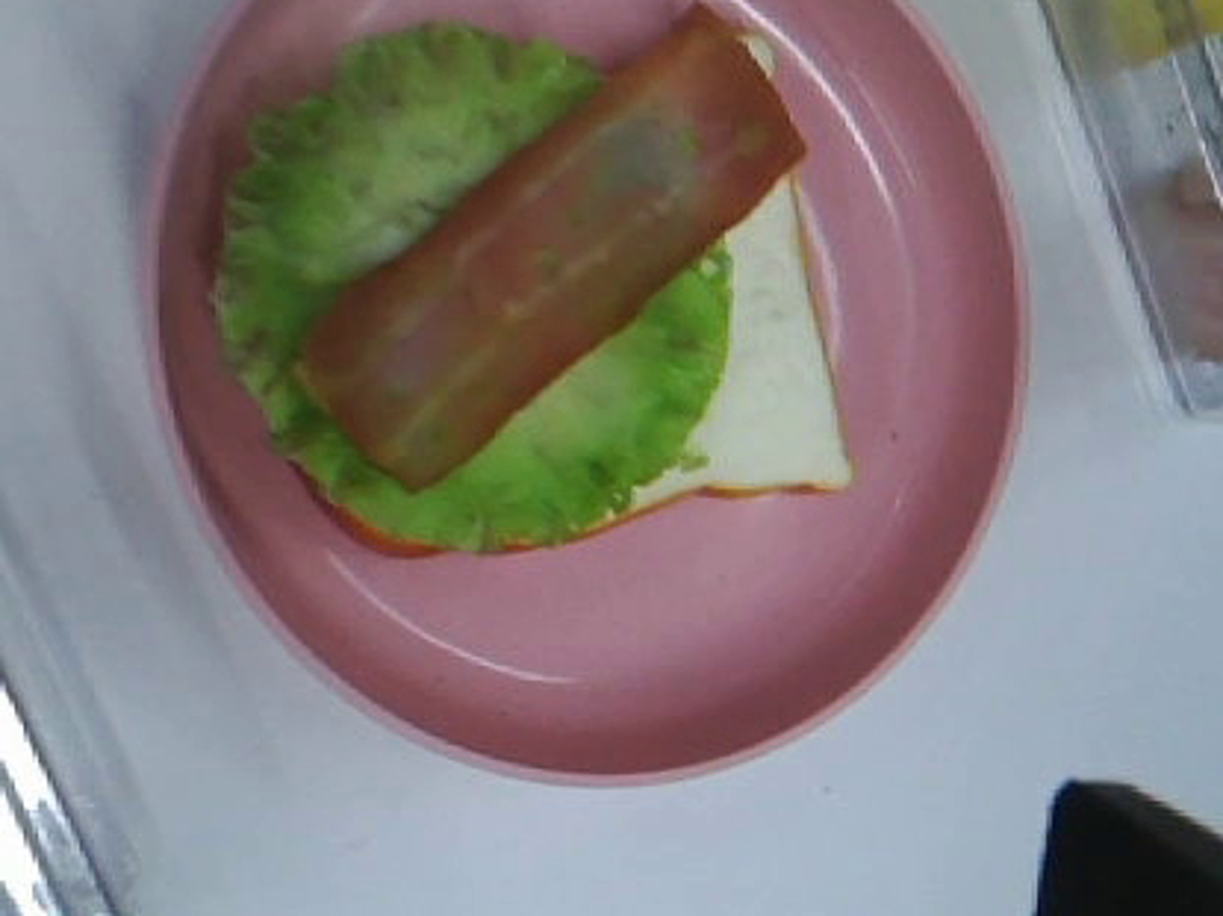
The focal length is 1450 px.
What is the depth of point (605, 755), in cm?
34.0
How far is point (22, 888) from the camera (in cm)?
33.1
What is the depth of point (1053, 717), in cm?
39.3
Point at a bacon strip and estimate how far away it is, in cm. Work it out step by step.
Position in the image: (552, 251)
Endpoints: (342, 428), (765, 75)
Size in pixels = √((765 - 342)² + (428 - 75)²) = 551 px
Physical size ≈ 12.6 cm
Distance = focal length · physical size / size in pixels = 1450 · 12.6 / 551 = 33.2 cm
